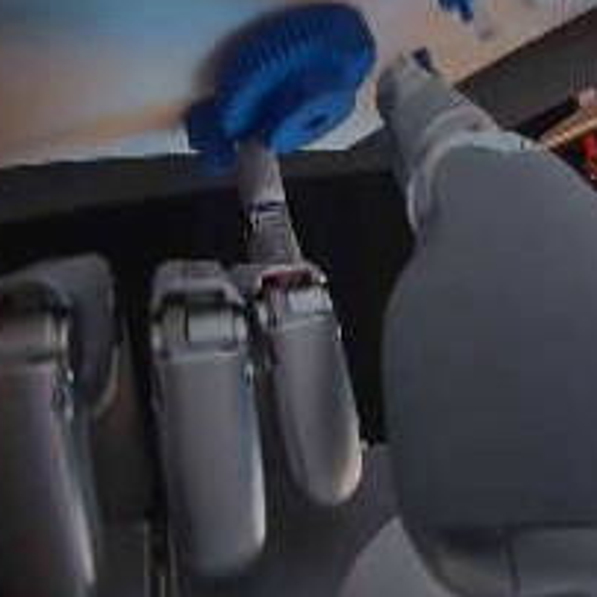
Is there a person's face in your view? No, there is no face in view.
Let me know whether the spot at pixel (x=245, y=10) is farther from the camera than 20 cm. no
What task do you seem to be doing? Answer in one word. Grasping
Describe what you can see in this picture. Grey robotic fingers and a thumb are near a round blue ribbed object, with a pale surface and a dark area behind them.
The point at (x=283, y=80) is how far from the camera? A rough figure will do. 12 cm
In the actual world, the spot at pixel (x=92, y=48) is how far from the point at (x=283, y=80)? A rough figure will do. 6 cm
